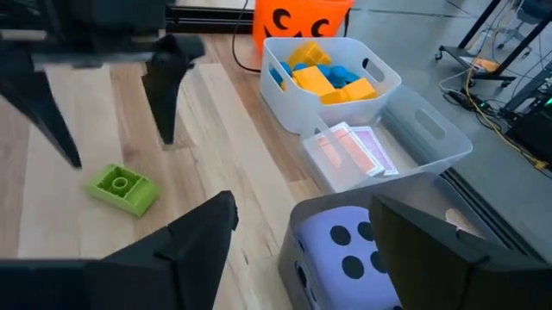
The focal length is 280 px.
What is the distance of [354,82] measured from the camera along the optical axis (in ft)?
1.395

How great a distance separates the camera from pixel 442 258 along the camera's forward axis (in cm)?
6.6

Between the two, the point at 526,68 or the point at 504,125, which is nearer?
the point at 504,125

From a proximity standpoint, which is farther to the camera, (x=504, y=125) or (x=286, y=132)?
(x=504, y=125)

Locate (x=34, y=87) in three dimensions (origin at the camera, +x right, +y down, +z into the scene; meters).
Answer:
(-0.156, -0.045, 0.180)

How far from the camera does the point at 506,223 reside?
1609 millimetres

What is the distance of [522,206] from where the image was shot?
5.737ft

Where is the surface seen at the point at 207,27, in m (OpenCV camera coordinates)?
(-0.134, -0.254, 0.547)

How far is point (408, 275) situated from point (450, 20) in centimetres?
497.3

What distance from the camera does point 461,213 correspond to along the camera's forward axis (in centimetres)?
29.1

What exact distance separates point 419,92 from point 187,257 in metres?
2.737

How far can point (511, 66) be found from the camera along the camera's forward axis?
282.1cm

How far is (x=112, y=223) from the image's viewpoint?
0.884ft

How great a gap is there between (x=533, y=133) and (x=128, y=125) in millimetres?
2801

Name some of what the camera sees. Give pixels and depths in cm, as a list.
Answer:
- purple die (354, 259): 21.1 cm

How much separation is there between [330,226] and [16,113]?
37.6cm

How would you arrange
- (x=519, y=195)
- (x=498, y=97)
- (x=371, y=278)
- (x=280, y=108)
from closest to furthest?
(x=371, y=278) → (x=280, y=108) → (x=519, y=195) → (x=498, y=97)

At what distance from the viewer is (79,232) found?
0.843 feet
